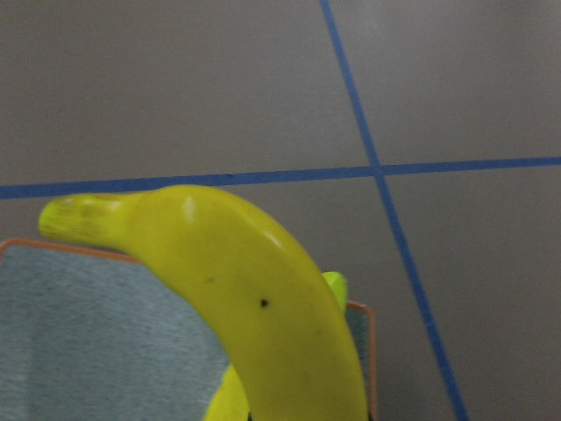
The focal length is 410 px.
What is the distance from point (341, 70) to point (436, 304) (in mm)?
229

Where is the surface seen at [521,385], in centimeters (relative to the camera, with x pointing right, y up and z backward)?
(18.7, -13.4, -31.3)

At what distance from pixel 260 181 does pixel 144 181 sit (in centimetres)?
8.8

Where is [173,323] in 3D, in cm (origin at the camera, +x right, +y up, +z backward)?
(-5.9, -6.1, -22.5)

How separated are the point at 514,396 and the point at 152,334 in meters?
0.27

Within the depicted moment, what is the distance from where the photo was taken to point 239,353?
0.13 metres

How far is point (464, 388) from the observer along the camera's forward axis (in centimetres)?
30.1

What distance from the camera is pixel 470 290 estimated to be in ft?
1.09

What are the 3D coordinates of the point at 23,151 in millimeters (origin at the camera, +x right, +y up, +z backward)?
(-183, 43, -288)

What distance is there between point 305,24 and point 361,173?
0.17m

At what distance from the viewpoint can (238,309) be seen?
0.399ft

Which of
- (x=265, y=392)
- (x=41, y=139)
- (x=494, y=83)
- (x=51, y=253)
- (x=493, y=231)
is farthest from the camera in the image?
(x=494, y=83)

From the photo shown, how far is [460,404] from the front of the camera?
0.971 feet

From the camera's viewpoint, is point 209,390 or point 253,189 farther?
point 253,189

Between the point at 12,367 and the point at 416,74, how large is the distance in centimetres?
40.6

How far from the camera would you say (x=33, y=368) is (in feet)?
0.65

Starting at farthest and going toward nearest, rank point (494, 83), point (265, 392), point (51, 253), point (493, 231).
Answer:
point (494, 83) > point (493, 231) > point (51, 253) > point (265, 392)

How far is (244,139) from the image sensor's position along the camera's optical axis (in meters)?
0.34

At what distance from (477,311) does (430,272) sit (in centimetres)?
4.8

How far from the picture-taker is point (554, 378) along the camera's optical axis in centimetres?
32.2

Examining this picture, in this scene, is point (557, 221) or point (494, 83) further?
point (494, 83)

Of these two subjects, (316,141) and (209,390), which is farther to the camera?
(316,141)

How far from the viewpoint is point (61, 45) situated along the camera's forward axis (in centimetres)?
32.6
